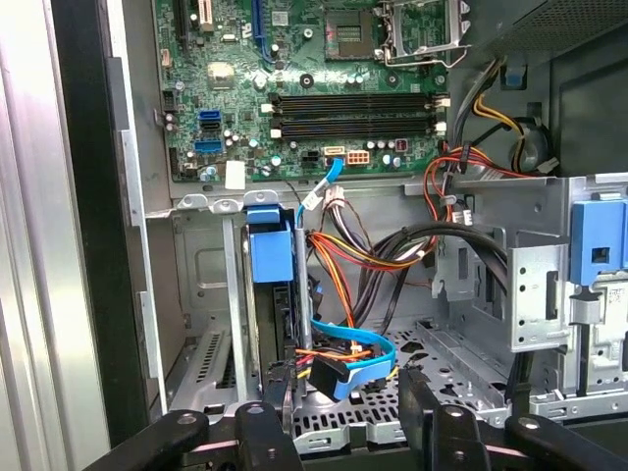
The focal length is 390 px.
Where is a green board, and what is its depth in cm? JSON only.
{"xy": [221, 73], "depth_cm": 32.3}
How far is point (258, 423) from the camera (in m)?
0.10
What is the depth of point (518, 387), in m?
0.22
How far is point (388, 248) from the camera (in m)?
0.32
